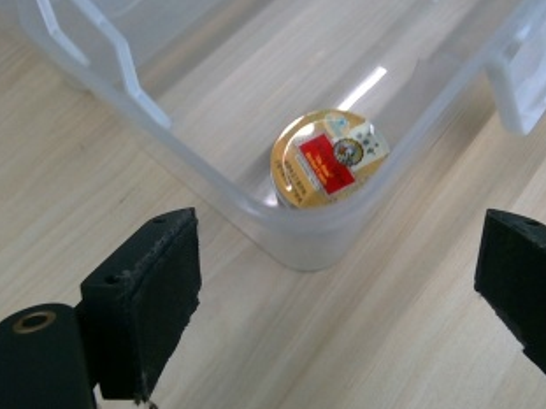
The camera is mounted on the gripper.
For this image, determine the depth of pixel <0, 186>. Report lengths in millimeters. 264
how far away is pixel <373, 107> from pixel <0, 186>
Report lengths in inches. 10.0
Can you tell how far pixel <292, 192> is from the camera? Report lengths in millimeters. 216
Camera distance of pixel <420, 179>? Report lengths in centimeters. 23.6
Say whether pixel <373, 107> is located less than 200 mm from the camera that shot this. No.
